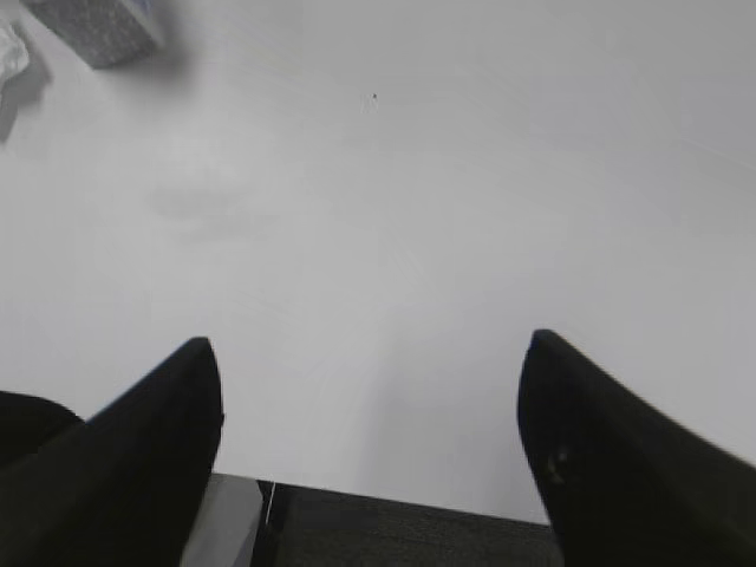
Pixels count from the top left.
how much left or right till im lined up with the tissue at (14,56)
Report lengths in inches. Return JSON. Use signs: + is right.

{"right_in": -7.0}

How far should the end effector advance along its axis to be level with the tissue at (14,56), in inches? Return JSON.

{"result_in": 8.6}

